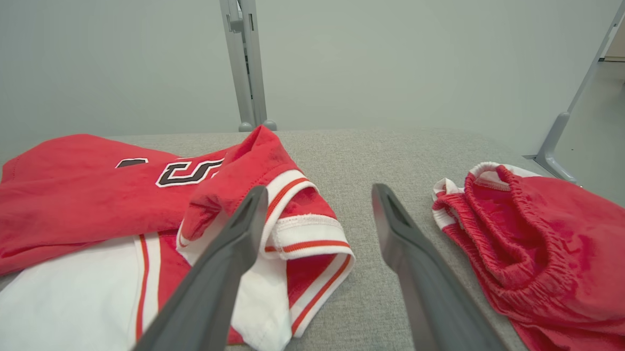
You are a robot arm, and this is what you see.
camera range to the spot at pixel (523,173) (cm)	24.0
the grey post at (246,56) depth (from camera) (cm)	63.6
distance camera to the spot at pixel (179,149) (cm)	34.7
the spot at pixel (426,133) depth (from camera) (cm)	41.2
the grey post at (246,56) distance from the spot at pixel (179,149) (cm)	38.8
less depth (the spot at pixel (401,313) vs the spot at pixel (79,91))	spot at pixel (401,313)
